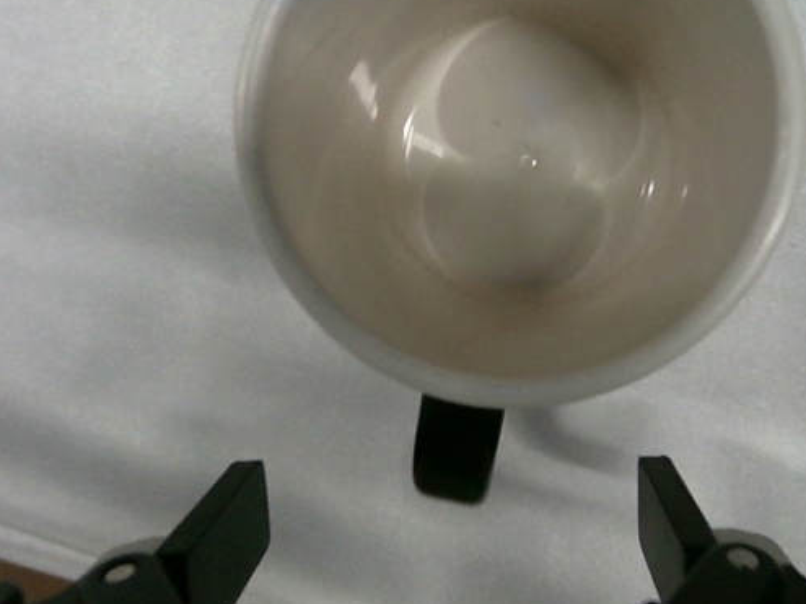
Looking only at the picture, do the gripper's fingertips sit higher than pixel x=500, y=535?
yes

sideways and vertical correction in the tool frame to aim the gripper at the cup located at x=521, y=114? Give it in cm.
1.9cm to the right / 9.3cm up

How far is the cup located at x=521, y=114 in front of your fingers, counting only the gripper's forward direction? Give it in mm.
around 35mm

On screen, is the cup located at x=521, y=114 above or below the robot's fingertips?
above

